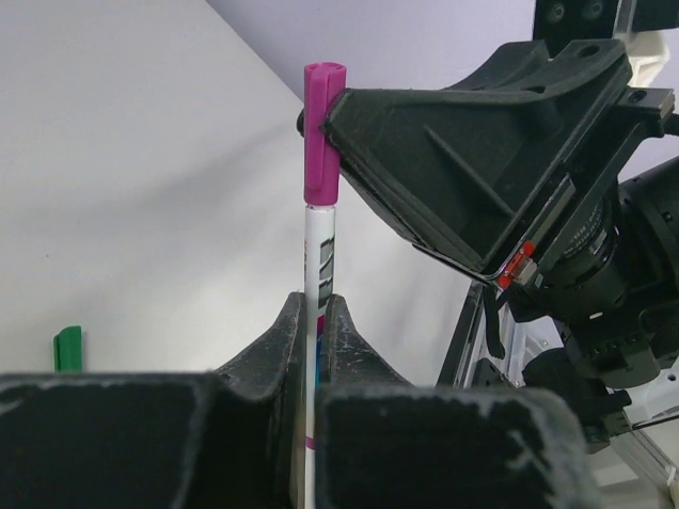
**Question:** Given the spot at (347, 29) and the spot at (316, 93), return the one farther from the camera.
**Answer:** The spot at (347, 29)

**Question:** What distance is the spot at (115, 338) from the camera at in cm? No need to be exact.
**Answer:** About 28 cm

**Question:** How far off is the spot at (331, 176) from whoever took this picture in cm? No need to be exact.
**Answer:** About 13 cm

